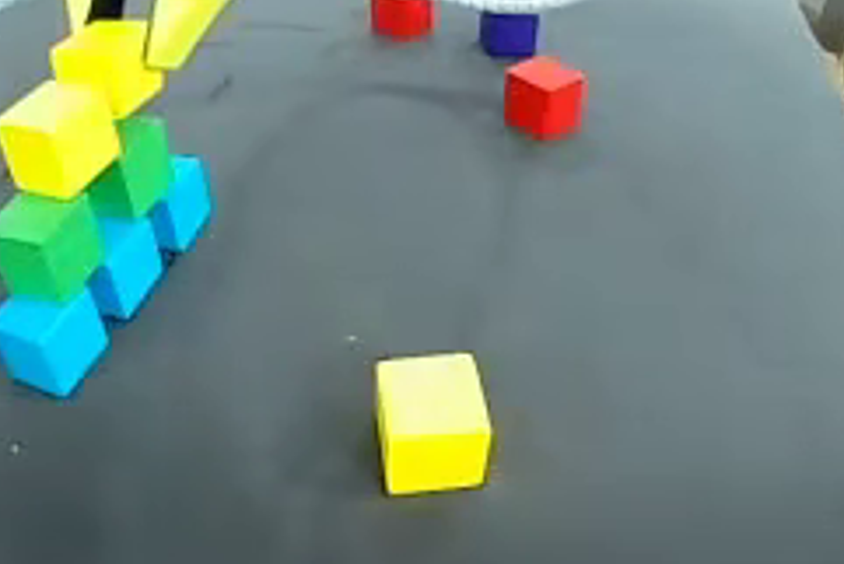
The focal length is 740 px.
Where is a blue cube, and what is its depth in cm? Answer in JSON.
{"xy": [43, 341], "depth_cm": 23.8}
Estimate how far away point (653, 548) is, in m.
0.212
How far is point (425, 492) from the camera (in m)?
0.229
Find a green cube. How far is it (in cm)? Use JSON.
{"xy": [43, 243], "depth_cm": 22.7}
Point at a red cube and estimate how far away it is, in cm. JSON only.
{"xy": [541, 85], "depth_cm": 34.2}
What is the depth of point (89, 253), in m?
0.252
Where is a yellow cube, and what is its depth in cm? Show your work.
Location: (432, 418)
Endpoints: (429, 359), (440, 488)
Apparent span = √((440 − 429)² + (488 − 359)²) = 129 px
Physical span ≈ 3.9 cm
Distance = focal length × physical span / apparent span = 740 × 3.9 / 129 = 22.4 cm
